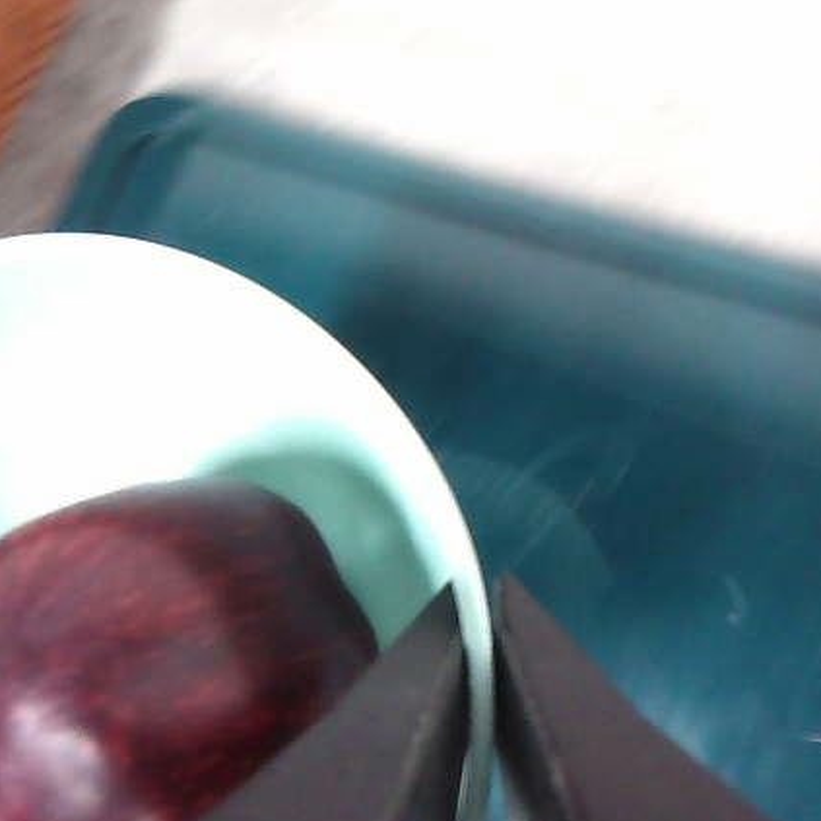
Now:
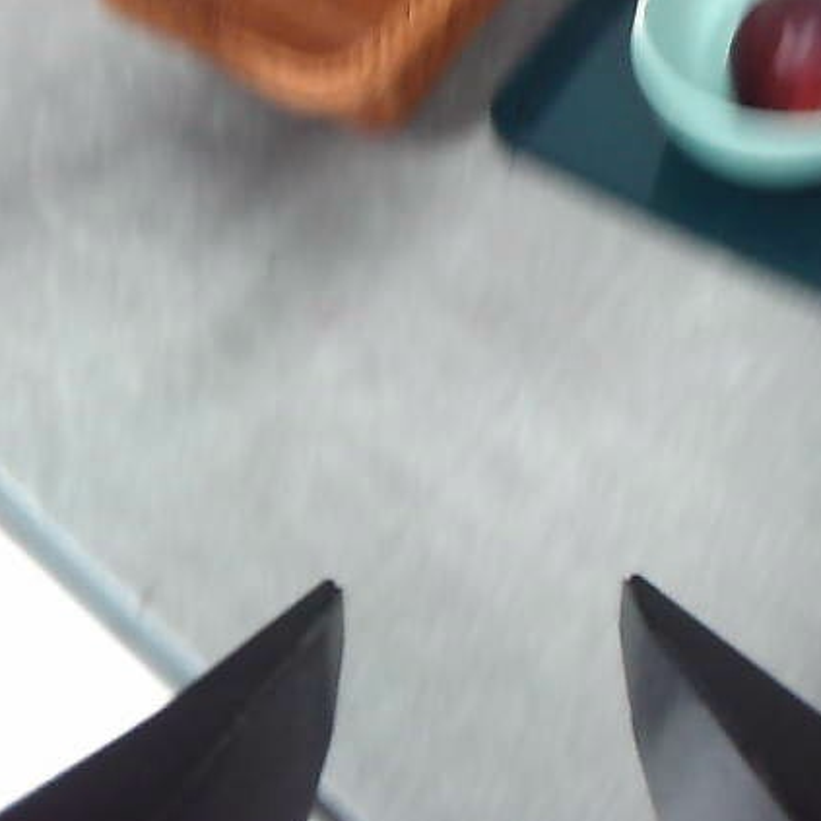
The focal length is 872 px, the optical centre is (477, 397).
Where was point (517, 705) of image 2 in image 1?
out of view
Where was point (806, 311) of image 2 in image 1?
out of view
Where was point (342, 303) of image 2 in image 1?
out of view
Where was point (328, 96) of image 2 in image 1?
out of view
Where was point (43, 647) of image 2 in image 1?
out of view
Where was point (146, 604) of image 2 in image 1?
out of view
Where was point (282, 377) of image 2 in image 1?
out of view
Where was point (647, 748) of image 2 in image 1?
on the gripper
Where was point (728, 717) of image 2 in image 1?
on the gripper
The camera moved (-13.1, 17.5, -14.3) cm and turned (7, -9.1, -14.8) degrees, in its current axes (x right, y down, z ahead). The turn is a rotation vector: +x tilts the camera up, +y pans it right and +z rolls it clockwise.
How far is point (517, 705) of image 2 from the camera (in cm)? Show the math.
Match in image 1: out of view, so can't triangulate
Estimated depth: about 30.2 cm
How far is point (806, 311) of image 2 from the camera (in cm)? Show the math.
Match in image 1: out of view, so can't triangulate
Estimated depth: about 33.3 cm
